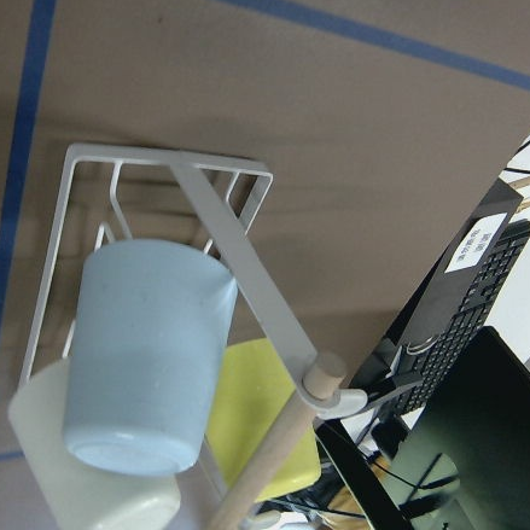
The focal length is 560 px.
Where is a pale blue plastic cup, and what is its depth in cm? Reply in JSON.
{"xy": [158, 300], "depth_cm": 23.8}
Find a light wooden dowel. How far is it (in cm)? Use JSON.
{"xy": [324, 376], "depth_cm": 21.7}
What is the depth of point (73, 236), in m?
0.347
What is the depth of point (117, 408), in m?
0.221
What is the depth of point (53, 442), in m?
0.267
